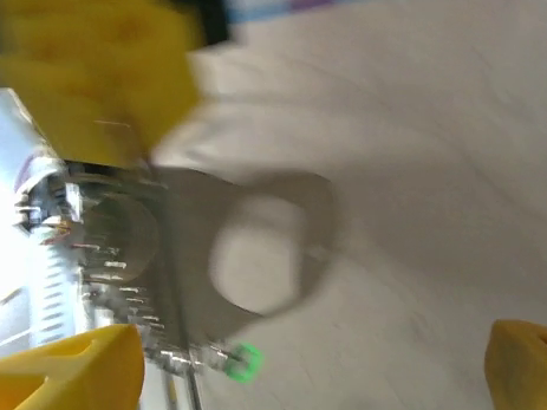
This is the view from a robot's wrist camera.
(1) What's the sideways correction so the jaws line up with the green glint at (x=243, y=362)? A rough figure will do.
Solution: Left: 2 in.
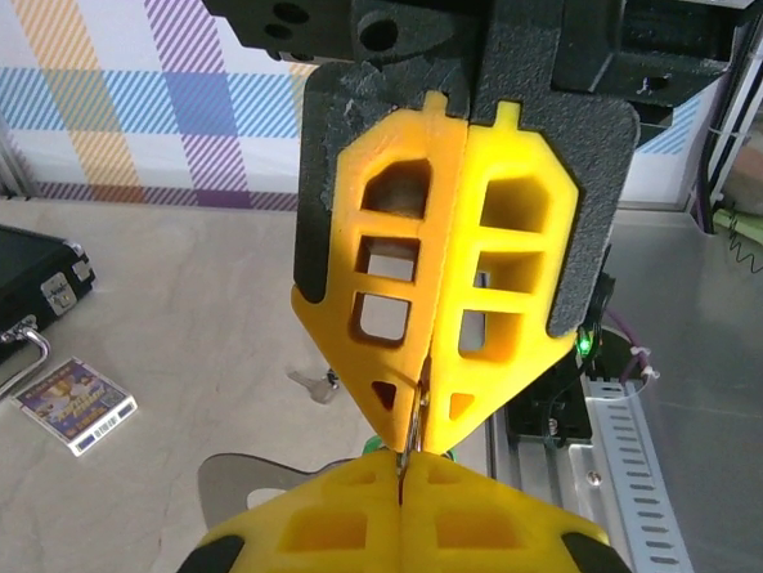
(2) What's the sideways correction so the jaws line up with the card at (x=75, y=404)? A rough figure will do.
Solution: Left: 11 in.
